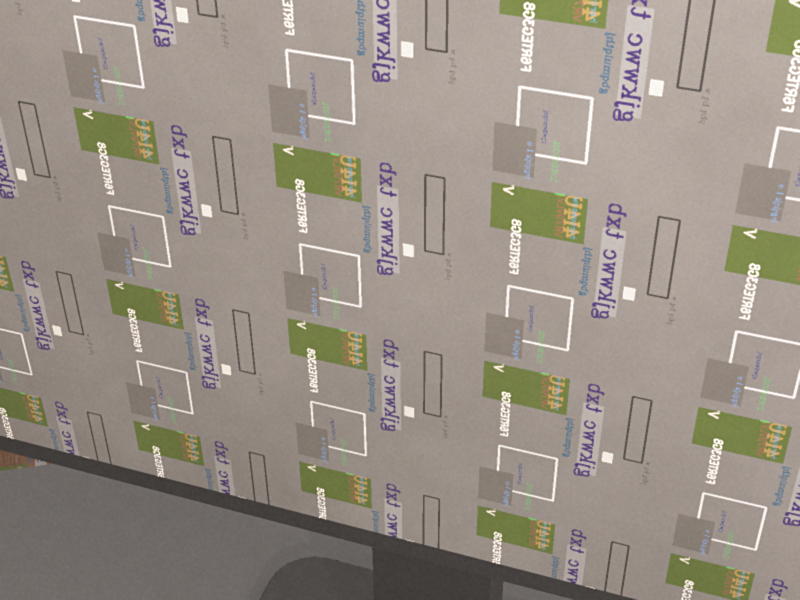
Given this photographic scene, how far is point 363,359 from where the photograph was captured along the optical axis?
1.597ft

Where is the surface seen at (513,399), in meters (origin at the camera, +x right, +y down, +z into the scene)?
(0.042, 0.037, 0.474)

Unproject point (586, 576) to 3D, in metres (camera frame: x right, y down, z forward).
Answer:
(0.076, 0.112, 0.520)

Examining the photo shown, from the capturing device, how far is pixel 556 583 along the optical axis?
52.9 centimetres

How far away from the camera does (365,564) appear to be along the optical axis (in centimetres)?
72.4

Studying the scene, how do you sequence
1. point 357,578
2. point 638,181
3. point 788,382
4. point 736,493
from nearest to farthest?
point 638,181, point 788,382, point 736,493, point 357,578

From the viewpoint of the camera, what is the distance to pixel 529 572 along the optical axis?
530 mm

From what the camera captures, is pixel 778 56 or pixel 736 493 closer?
pixel 778 56

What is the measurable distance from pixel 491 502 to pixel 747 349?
13.4 cm

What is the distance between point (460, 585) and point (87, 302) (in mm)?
203

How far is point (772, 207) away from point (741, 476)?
115 millimetres

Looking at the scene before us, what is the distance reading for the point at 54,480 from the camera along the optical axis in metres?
0.776

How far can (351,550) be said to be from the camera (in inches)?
28.82

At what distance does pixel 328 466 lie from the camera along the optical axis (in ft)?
1.742

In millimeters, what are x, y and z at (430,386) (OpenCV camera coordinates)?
(12, 33, 484)

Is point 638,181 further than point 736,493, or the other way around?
point 736,493

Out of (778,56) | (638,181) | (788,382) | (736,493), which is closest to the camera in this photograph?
(778,56)

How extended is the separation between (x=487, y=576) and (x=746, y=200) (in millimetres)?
221

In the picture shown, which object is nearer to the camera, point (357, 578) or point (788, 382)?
point (788, 382)

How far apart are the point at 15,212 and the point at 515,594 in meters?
0.356

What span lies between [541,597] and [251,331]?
29.0cm

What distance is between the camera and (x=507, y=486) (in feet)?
1.650

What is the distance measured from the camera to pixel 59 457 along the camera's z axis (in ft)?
1.937
